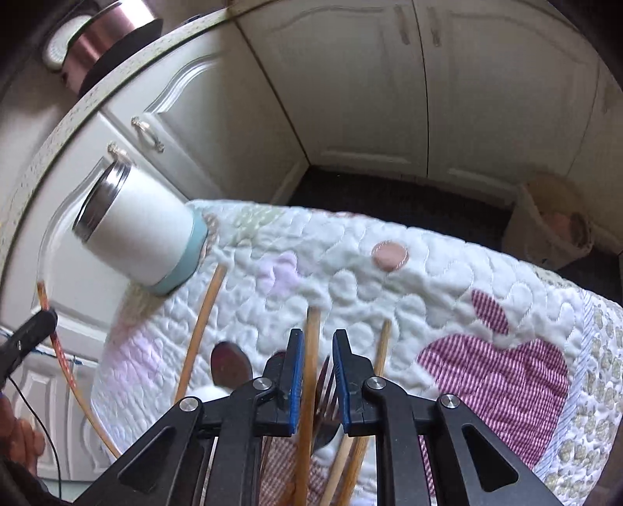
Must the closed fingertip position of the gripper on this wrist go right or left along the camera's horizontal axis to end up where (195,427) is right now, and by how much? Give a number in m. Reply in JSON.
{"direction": "left", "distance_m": 0.036}

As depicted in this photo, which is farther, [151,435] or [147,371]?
[147,371]

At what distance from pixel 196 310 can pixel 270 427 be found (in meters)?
0.17

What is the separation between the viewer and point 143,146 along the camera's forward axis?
34.3 cm

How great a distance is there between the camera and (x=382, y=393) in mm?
72

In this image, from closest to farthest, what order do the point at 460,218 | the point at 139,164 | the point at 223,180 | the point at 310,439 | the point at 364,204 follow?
1. the point at 310,439
2. the point at 139,164
3. the point at 223,180
4. the point at 460,218
5. the point at 364,204

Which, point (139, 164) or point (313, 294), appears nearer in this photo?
point (313, 294)

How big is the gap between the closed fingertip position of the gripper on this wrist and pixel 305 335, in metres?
0.03

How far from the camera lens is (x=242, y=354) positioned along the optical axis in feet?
0.51

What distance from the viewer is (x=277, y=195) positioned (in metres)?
0.79

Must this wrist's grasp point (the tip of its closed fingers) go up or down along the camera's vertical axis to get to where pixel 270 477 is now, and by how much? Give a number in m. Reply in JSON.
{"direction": "down", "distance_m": 0.106}

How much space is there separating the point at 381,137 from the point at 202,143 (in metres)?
0.52

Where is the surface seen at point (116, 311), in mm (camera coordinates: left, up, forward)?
(280, -51, 254)

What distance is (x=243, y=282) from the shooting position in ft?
0.63

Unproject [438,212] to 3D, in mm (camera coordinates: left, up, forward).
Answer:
(-415, 212, 702)

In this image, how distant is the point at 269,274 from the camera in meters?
0.19

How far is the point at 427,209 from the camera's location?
71.9 centimetres

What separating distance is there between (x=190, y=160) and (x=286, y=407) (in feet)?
1.87

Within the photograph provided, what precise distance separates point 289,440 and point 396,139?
764mm

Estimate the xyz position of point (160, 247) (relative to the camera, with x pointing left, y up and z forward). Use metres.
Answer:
(0.139, 0.026, 0.186)

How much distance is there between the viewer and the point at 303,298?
0.17 m

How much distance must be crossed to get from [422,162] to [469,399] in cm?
74.5

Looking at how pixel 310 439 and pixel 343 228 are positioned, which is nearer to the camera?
pixel 310 439

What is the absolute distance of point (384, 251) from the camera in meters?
0.16

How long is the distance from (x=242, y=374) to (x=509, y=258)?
21.2cm

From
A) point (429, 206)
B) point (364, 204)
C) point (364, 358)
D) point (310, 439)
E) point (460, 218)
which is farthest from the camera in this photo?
point (364, 204)

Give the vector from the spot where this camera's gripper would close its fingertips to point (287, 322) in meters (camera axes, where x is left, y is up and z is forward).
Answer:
(0.019, 0.004, 0.038)
